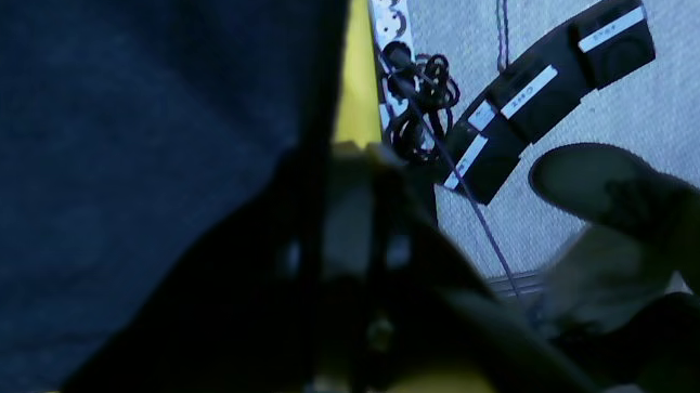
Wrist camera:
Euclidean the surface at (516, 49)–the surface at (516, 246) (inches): 14.0
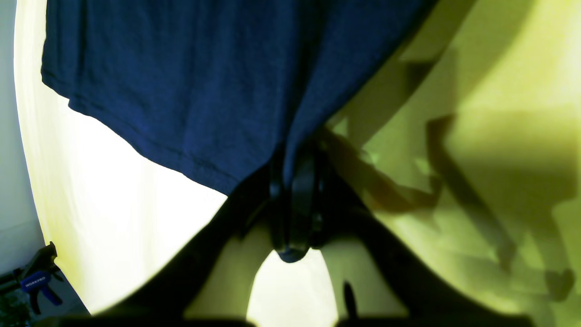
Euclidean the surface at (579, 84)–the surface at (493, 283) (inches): 3.2
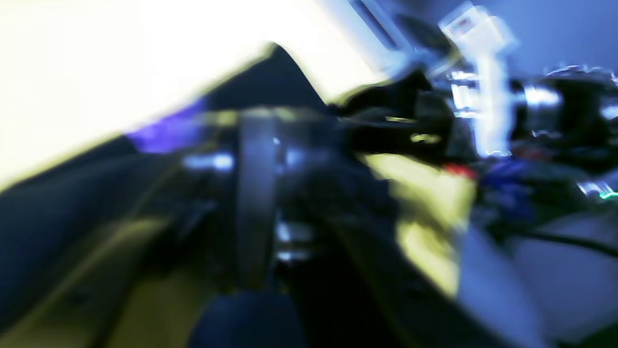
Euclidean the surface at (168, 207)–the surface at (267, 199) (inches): 0.9
